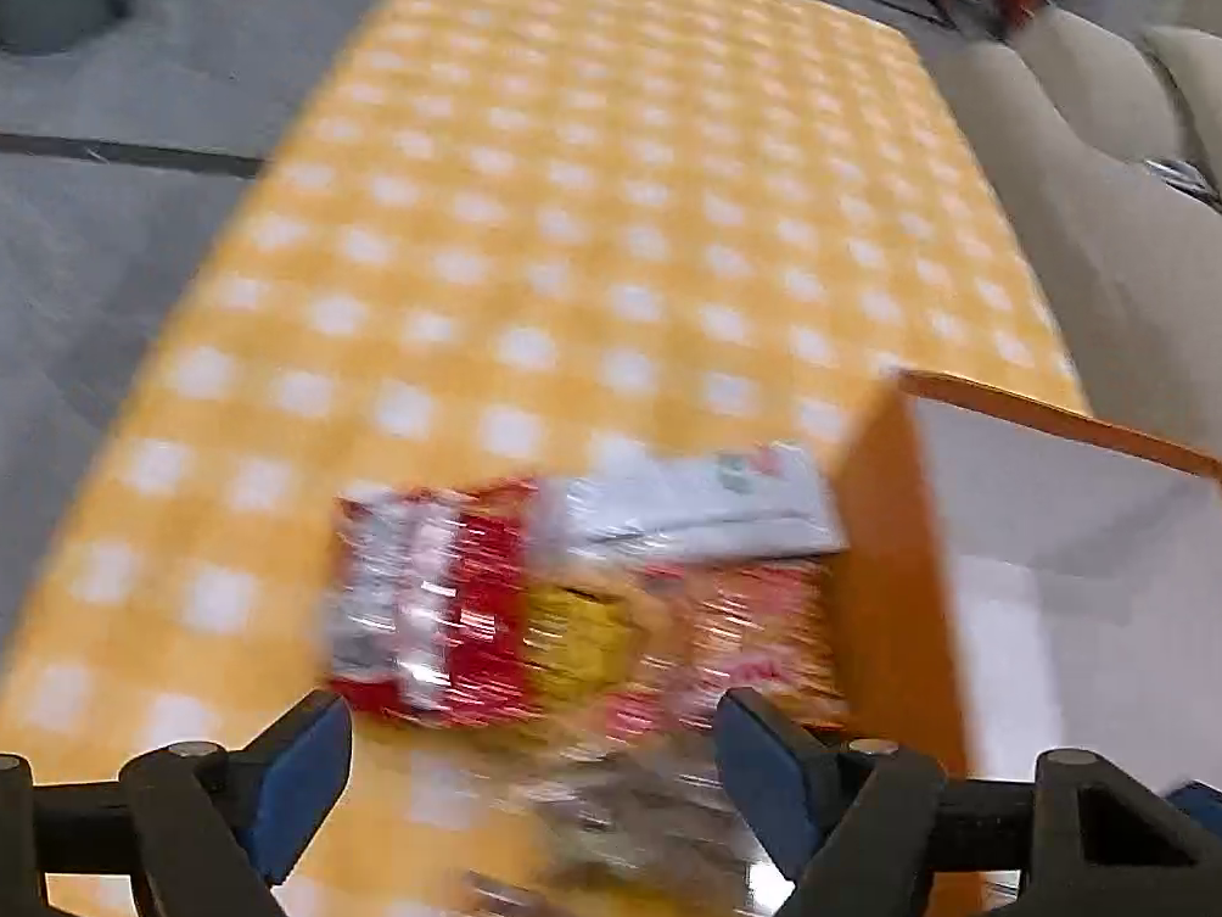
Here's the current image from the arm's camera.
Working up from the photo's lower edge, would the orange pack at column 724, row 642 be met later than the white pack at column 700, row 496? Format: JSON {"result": "no"}
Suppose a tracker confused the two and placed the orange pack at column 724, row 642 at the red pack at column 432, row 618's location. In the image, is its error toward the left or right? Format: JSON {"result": "left"}
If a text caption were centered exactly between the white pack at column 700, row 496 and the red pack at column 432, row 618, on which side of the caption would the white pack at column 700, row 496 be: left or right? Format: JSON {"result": "right"}
